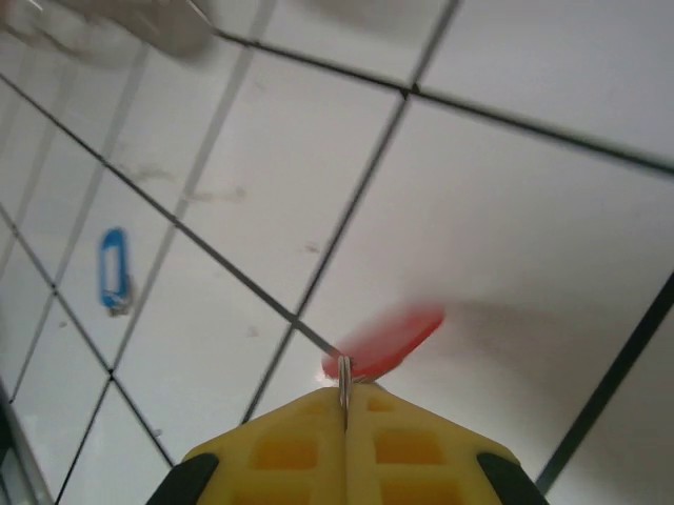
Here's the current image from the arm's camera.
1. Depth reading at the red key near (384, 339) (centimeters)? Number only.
14.8
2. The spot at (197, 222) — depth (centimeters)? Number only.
21.4
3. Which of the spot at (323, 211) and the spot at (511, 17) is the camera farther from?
spot at (323, 211)
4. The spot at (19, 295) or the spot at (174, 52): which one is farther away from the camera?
spot at (19, 295)
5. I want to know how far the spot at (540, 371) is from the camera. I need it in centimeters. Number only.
11.9
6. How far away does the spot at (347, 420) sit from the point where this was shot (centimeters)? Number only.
7.4
